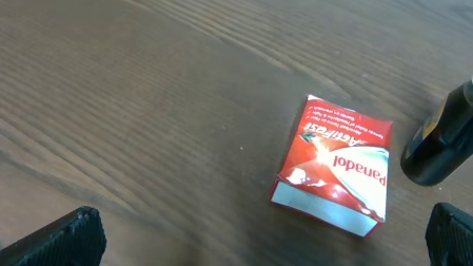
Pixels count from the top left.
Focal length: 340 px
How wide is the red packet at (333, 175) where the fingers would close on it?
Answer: About 6.7 centimeters.
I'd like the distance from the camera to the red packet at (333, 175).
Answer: About 22.1 centimeters.
